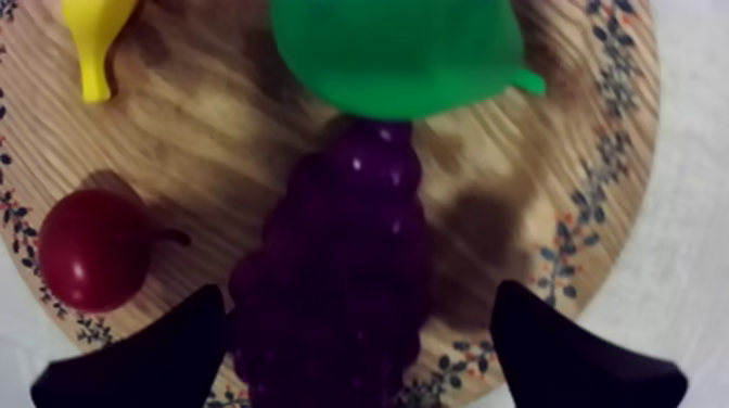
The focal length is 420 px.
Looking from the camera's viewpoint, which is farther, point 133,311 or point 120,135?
point 133,311

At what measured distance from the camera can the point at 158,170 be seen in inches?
5.71

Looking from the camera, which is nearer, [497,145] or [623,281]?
[497,145]

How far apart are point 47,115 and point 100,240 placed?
65 millimetres

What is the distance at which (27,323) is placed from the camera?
17.0 cm

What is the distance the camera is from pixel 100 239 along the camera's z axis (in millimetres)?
131

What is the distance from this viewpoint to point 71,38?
130 millimetres

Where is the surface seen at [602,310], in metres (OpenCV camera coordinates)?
(0.097, 0.045, 0.158)

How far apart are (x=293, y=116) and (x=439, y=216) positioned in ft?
0.196

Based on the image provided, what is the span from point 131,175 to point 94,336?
0.097 meters

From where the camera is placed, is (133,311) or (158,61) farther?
(133,311)

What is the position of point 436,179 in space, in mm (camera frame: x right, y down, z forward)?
(19, -8, 136)

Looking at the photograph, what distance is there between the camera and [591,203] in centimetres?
13.3

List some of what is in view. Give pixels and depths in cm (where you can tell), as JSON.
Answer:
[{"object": "green pear", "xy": [391, 49]}, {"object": "round wooden board", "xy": [217, 120], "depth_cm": 14.0}]

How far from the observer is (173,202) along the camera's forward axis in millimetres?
149

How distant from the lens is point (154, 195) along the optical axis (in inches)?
5.82

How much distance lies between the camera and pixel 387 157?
0.373ft

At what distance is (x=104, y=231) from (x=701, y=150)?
0.789 ft
